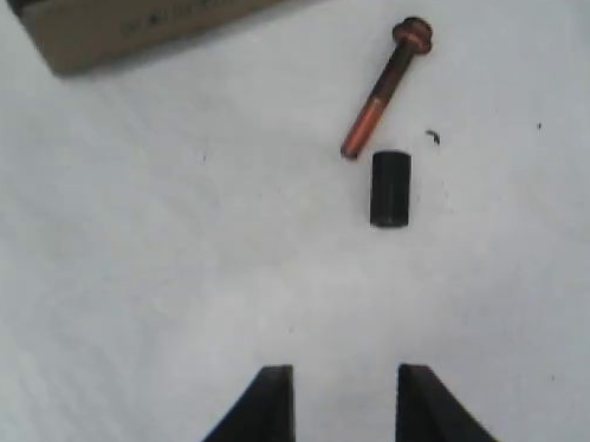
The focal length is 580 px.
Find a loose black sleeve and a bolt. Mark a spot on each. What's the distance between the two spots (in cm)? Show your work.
Loose black sleeve: at (391, 188), depth ≈ 25.2 cm
Bolt: at (388, 89), depth ≈ 25.9 cm
Gap in the image plane ≈ 4.5 cm
Depth gap = 25.9 - 25.2 = 0.7 cm
Straight-line distance = sqrt(gap in the image plane^2 + depth gap^2) = sqrt(4.5^2 + 0.7^2) = 4.6 cm
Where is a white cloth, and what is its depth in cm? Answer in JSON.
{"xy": [138, 292], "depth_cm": 23.7}
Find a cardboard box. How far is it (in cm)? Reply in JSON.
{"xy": [138, 24], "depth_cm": 22.2}
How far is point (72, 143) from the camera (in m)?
0.24
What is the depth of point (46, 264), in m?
0.23
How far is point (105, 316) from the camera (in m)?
0.23
